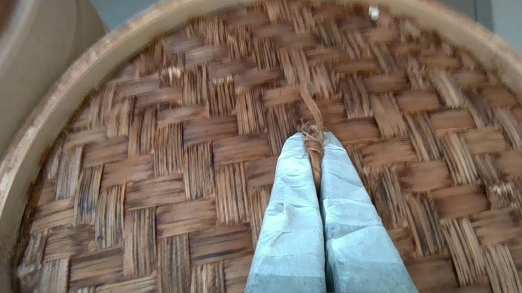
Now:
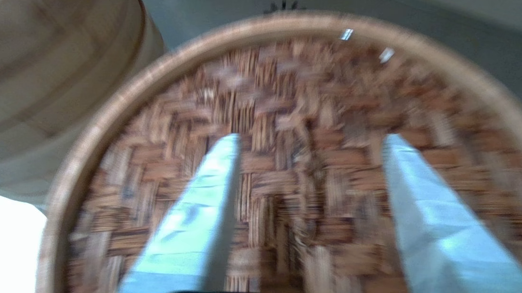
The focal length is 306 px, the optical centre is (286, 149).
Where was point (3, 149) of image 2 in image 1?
out of view
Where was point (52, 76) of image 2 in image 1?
out of view
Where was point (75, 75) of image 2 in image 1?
out of view
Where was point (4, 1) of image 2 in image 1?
out of view
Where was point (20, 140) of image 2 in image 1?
out of view
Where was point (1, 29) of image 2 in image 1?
out of view
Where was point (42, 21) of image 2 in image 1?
out of view
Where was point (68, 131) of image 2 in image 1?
out of view
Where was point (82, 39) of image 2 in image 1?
out of view
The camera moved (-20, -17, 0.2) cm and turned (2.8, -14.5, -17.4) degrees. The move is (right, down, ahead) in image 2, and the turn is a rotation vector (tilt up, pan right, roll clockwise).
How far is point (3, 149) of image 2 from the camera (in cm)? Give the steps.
Match in image 1: out of view, so can't triangulate
Depth: about 27.0 cm
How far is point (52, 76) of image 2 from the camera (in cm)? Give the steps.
Match in image 1: out of view, so can't triangulate
Depth: about 26.5 cm
